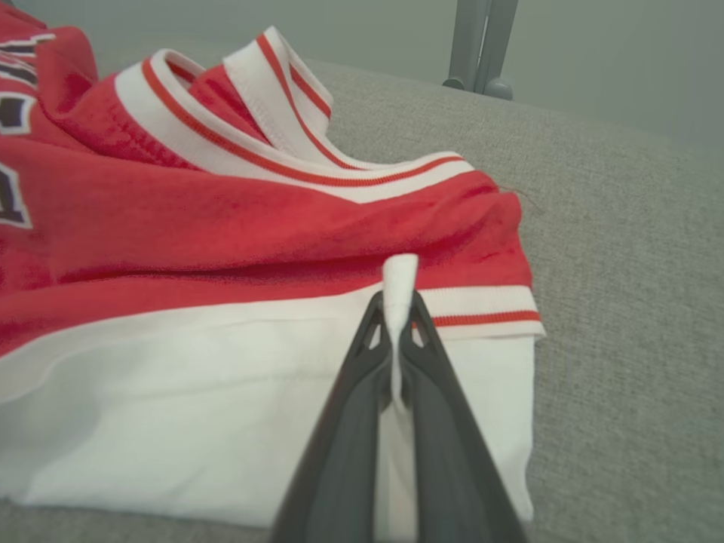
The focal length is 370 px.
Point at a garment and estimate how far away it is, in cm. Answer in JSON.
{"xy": [149, 242], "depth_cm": 10.7}
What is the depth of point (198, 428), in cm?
9.1
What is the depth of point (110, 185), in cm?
10.1
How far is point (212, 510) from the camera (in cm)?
8.5
